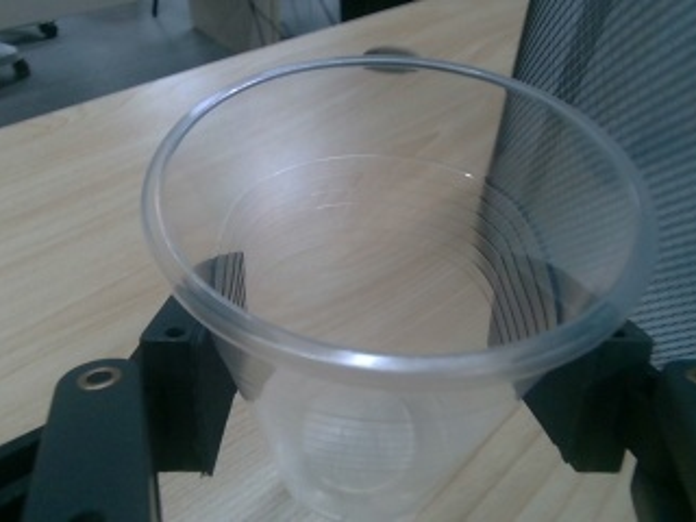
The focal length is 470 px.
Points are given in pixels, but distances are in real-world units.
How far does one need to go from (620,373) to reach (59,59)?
206.2 centimetres

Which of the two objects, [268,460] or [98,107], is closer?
[268,460]

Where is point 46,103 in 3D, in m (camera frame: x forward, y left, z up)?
(1.451, 0.968, 0.506)

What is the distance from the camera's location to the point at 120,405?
6.2 centimetres

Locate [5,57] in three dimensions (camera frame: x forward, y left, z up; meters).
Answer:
(1.477, 1.128, 0.670)

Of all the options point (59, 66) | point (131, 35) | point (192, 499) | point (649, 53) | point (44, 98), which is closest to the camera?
point (649, 53)

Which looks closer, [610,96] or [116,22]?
[610,96]

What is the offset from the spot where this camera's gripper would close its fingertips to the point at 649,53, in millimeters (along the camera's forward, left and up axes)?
(19, -79, 64)

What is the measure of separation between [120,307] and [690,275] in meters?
0.220

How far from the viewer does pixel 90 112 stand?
0.325m

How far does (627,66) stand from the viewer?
13.9cm

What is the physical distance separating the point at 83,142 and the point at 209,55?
164.0cm

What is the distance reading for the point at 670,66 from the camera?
13.0 centimetres

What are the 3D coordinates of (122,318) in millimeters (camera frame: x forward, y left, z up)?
(207, 102, -26)

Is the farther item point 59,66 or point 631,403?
point 59,66

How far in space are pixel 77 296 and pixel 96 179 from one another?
9.2 cm

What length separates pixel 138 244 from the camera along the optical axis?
23.9 cm

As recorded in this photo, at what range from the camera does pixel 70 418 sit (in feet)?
0.194

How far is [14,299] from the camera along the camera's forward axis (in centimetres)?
21.0

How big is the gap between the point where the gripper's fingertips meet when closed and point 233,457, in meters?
0.096

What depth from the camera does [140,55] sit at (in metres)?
1.719

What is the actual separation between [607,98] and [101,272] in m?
0.221

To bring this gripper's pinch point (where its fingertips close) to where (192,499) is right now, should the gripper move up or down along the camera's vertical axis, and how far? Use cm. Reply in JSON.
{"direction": "down", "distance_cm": 7.5}

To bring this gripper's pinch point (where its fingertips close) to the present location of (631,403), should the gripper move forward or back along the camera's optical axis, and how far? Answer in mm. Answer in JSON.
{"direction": "back", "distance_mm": 37}

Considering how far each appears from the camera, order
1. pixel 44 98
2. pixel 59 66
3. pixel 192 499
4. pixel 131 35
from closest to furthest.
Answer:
1. pixel 192 499
2. pixel 44 98
3. pixel 59 66
4. pixel 131 35

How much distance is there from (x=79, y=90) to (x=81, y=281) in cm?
161.9

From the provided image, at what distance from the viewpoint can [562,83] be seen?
0.525ft
